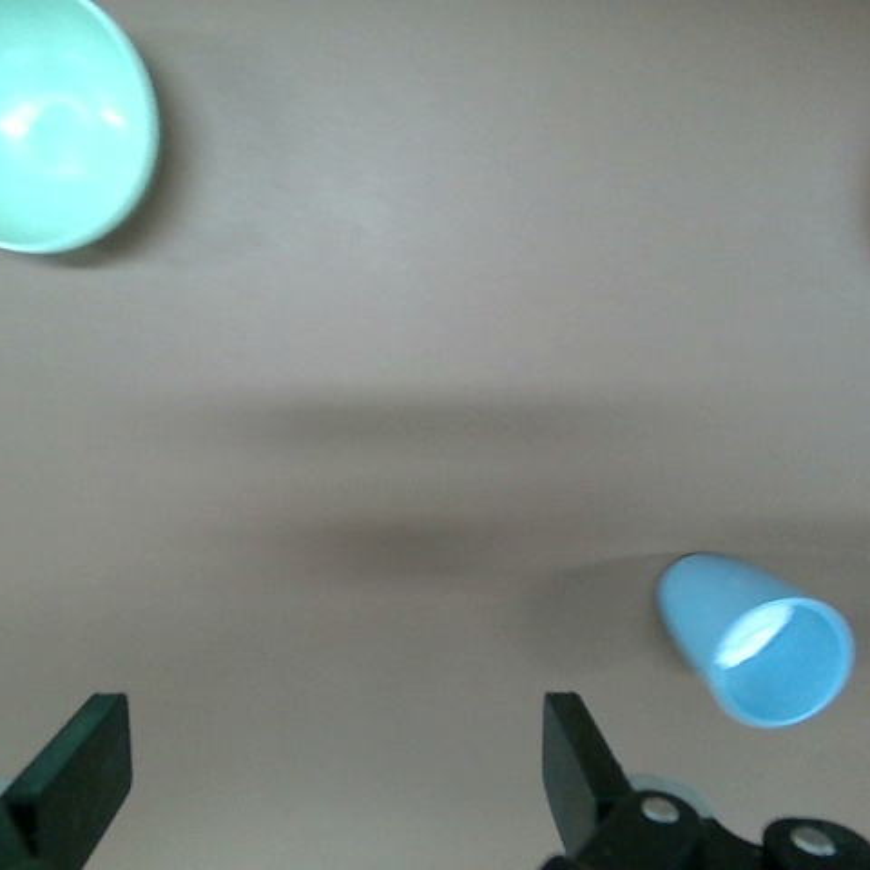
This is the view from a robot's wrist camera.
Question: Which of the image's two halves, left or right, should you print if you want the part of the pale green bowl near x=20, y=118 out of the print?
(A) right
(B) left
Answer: (A)

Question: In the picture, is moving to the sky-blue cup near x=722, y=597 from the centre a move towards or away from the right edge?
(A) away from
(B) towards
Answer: (B)

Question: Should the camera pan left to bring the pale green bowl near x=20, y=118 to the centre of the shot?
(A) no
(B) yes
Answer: (B)

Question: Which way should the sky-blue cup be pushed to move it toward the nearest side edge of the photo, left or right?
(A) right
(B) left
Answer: (A)

